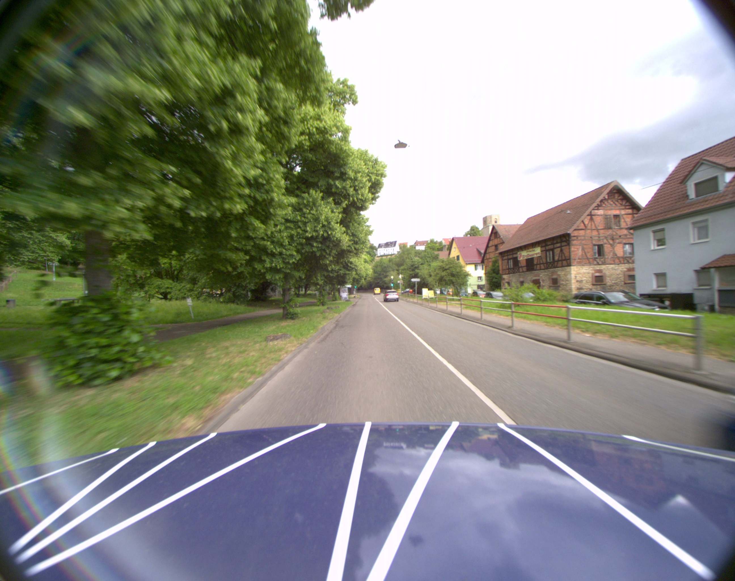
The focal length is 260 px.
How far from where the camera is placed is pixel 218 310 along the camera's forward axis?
66.9 ft

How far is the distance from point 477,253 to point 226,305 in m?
54.5

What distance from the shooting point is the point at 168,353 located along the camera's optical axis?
23.4 feet

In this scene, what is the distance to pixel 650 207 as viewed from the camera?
1836 centimetres

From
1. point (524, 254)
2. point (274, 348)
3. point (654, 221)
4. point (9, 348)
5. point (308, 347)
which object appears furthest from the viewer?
point (524, 254)

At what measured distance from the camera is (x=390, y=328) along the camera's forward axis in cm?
1135

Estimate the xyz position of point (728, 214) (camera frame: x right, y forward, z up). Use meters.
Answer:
(19.15, 13.76, 4.20)

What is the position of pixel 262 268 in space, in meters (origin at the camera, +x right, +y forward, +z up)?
(-4.30, 10.46, 1.02)

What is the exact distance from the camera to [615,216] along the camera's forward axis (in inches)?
1003

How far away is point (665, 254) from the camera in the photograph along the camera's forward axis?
662 inches

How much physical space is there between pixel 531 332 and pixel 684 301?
48.3ft

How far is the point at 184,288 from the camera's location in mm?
25860

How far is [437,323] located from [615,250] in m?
25.2

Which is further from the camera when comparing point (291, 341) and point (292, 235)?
point (292, 235)

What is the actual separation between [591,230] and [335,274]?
2548 cm

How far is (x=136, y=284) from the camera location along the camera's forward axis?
4599mm

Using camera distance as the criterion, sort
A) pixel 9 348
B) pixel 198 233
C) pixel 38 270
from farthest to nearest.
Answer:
pixel 38 270
pixel 9 348
pixel 198 233

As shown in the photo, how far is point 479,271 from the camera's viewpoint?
59265mm

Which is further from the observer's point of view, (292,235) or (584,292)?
(584,292)

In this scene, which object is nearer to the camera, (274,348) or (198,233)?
(198,233)

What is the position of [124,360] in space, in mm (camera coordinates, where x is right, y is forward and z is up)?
(-4103, 4336, -1127)

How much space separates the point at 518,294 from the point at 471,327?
6377 mm

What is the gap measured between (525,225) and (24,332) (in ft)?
153
